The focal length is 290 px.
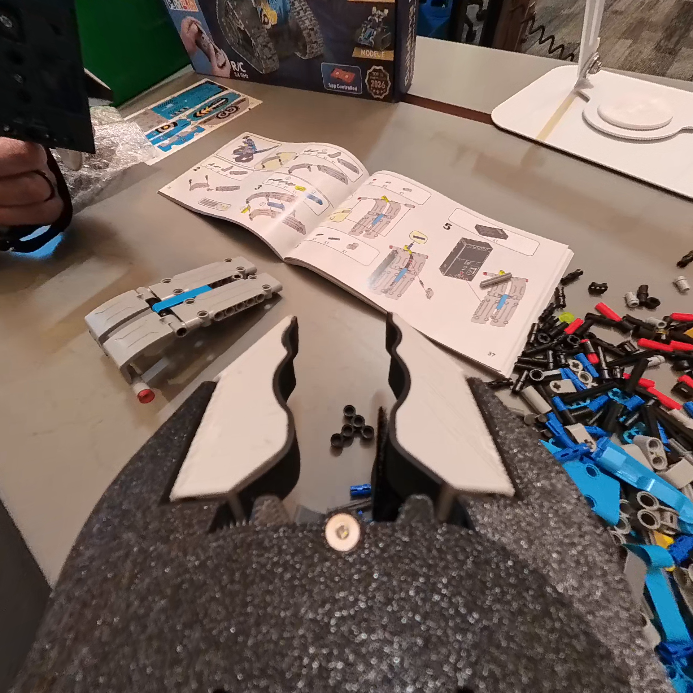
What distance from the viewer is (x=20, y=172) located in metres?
0.214

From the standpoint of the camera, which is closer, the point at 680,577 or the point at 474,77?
the point at 680,577

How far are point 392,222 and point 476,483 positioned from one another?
215 millimetres

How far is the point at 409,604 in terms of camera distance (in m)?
0.043

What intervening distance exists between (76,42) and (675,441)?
1.220 ft

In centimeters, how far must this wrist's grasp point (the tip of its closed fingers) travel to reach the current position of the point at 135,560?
12.0

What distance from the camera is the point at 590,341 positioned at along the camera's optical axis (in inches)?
7.16

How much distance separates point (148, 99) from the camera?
15.92 inches

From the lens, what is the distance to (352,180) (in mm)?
270

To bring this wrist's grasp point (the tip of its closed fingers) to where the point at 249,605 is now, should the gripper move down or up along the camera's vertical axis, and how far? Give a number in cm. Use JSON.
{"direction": "down", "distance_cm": 5.4}

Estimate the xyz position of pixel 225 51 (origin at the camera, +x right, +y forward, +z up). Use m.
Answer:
(-0.160, 0.385, 0.390)

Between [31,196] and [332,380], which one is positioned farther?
[31,196]

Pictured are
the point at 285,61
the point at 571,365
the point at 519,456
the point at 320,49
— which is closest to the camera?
the point at 519,456

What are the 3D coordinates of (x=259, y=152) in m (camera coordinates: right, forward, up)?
(-0.094, 0.314, 0.210)

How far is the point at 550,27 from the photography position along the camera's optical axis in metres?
1.990

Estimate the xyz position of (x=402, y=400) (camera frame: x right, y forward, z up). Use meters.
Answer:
(0.018, 0.096, -0.018)

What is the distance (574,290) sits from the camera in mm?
206

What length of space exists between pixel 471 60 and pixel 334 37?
0.634ft

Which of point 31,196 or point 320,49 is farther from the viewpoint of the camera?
point 320,49

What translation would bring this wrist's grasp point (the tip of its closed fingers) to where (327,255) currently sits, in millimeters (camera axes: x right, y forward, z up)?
(-14, 69, 54)

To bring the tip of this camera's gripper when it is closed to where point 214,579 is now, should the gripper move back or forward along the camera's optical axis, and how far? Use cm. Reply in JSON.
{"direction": "back", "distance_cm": 10.6}

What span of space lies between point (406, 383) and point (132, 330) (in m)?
0.166

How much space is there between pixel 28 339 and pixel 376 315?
0.870ft

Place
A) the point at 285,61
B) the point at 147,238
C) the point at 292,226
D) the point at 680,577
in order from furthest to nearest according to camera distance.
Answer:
the point at 285,61, the point at 147,238, the point at 292,226, the point at 680,577

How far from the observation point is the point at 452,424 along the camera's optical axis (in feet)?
0.252

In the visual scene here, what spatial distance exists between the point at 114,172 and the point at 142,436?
0.304 metres

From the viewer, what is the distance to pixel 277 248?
0.776ft
